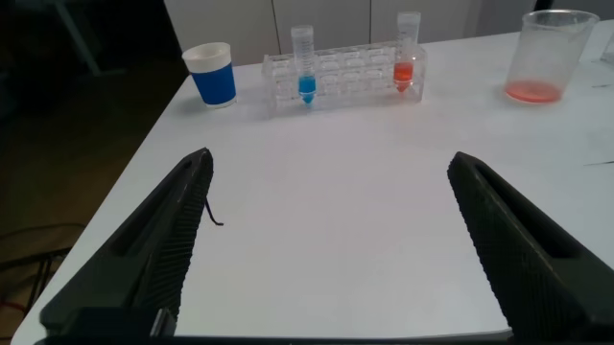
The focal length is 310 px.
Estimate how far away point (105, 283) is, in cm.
6.6
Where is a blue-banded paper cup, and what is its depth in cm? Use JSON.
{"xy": [207, 58], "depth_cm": 47.1}
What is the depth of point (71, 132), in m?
2.22
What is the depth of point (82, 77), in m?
2.98
